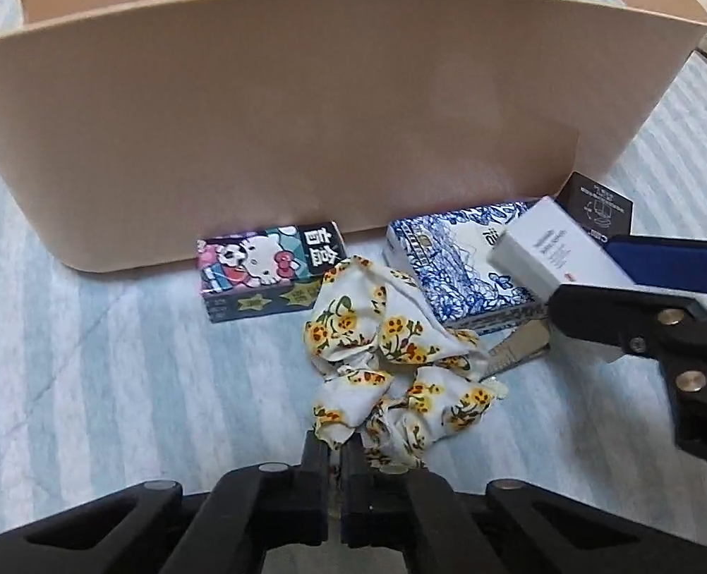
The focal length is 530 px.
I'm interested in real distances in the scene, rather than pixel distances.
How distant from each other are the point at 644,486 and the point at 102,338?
21.6cm

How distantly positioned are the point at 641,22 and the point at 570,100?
41 mm

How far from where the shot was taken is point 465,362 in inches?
6.46

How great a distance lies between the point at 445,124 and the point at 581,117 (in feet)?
0.20

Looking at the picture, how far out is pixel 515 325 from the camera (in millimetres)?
198

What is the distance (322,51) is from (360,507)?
10.6cm

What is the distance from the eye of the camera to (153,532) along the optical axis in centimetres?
7.7

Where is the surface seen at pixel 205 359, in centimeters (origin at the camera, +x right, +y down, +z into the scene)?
(-5.2, 2.5, 17.9)

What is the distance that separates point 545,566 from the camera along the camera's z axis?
6.5 cm

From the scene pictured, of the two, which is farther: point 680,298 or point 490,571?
point 680,298

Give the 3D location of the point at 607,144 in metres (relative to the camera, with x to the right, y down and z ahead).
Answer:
(0.112, -0.064, 0.208)

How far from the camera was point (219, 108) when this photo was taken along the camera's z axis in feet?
0.43

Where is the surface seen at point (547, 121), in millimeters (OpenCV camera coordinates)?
(71, -61, 178)

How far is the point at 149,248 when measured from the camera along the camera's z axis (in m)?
0.18

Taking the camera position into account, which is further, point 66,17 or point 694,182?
point 694,182

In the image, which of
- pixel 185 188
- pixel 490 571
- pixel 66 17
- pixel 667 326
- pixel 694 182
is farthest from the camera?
pixel 694 182

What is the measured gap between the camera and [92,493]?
0.15 metres

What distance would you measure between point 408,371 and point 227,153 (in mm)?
86

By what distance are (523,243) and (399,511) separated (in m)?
0.11

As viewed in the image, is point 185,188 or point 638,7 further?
point 638,7

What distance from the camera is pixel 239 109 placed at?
13.4 cm

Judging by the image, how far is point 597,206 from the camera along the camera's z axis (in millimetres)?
206

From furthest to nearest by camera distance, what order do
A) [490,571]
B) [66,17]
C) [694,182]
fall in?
[694,182] > [66,17] > [490,571]
